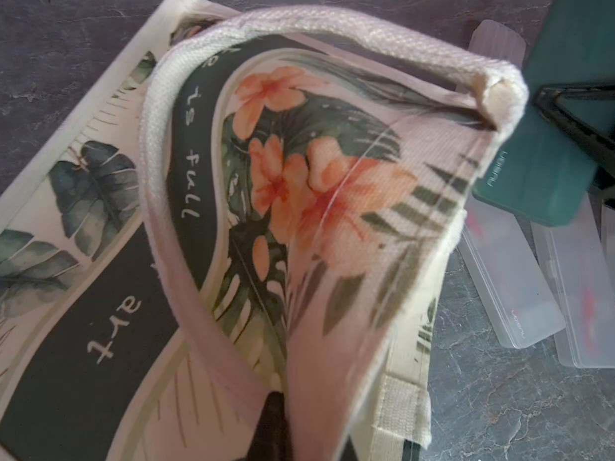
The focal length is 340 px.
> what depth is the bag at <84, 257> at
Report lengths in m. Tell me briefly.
The depth is 0.285m.
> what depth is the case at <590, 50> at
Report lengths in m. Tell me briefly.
The depth is 0.250m.
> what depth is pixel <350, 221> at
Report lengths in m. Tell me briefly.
The depth is 0.095m.
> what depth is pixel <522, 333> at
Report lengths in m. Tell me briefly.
The depth is 0.359m.
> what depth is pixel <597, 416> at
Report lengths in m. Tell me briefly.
The depth is 0.376m.
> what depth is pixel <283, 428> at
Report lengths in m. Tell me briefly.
The depth is 0.081m.
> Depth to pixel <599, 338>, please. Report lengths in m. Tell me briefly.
The camera is 0.370m from pixel <599, 338>.
